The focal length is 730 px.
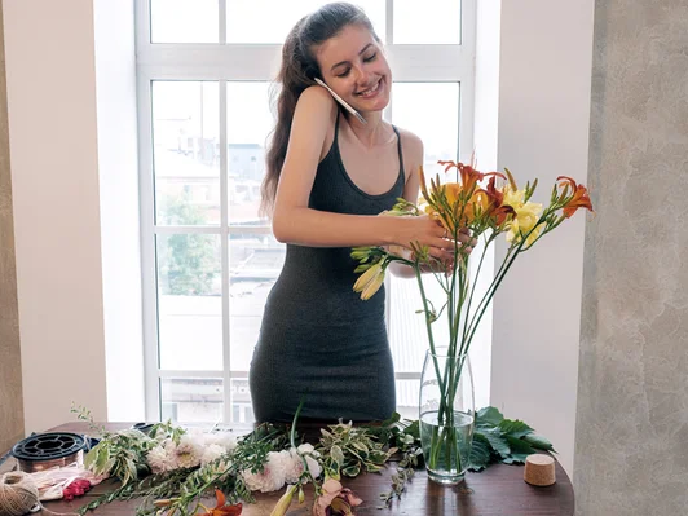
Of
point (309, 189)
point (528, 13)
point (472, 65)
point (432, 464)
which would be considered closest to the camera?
point (432, 464)

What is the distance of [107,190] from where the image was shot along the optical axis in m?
2.06

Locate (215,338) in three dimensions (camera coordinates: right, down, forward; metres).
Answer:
(-0.44, 0.27, 2.45)

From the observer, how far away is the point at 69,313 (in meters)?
2.02

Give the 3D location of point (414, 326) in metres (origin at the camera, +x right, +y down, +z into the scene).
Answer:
(0.24, 0.23, 2.42)

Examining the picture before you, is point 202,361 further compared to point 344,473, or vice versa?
point 202,361

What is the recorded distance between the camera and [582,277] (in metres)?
2.07

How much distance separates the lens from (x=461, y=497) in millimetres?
1141

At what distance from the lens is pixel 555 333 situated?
6.69 feet

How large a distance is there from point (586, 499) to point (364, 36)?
1.55 m

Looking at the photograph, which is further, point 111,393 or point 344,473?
point 111,393

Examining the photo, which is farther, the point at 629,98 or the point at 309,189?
the point at 629,98

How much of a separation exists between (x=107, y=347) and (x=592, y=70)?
5.22ft

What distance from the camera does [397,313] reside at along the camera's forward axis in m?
2.42

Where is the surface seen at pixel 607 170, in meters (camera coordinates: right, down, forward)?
(0.75, -0.25, 2.08)

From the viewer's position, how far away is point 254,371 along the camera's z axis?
5.71ft

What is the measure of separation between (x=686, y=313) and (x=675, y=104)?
60cm

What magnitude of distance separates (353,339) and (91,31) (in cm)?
108

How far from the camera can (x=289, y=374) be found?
169cm

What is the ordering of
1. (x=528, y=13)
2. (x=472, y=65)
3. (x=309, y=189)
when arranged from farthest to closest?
(x=472, y=65) > (x=528, y=13) > (x=309, y=189)

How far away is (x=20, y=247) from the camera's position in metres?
2.00

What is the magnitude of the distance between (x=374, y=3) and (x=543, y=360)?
4.02 feet

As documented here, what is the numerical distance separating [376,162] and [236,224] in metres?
0.79
